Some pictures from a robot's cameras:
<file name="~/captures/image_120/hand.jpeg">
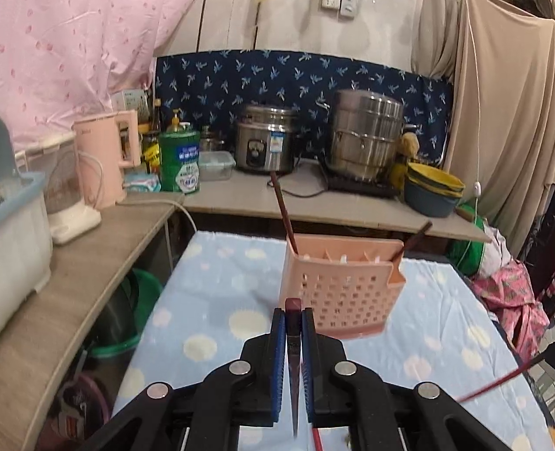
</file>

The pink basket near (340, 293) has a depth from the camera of 348 millimeters.
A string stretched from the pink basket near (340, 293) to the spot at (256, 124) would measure 758 millimeters.
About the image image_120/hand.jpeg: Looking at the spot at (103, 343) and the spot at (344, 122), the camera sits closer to the spot at (103, 343).
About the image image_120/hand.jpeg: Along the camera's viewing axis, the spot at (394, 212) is 832 millimeters out.
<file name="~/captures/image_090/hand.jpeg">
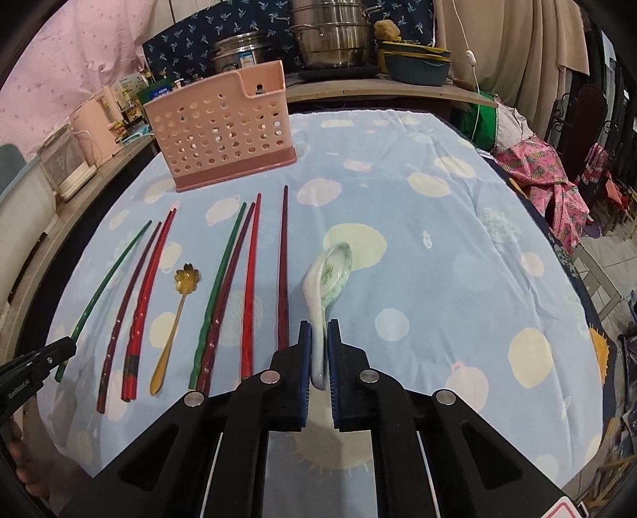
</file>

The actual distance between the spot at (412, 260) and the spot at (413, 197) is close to 84 millimeters.
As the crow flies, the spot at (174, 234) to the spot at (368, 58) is 899 millimeters.
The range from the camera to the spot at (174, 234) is 252 millimeters.
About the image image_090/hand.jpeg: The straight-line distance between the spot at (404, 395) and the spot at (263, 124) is 312 millimeters.
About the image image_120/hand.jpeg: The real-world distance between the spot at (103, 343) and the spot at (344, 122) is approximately 975 millimeters.
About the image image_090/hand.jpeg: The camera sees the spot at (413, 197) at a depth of 237 millimeters.
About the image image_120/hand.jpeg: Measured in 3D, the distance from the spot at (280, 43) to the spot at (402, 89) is 625 millimeters.
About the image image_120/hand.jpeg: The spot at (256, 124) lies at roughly 928 millimeters from the camera.
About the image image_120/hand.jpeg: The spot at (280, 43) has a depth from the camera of 1099 millimeters.
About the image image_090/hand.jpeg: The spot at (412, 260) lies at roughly 191 millimeters from the camera.
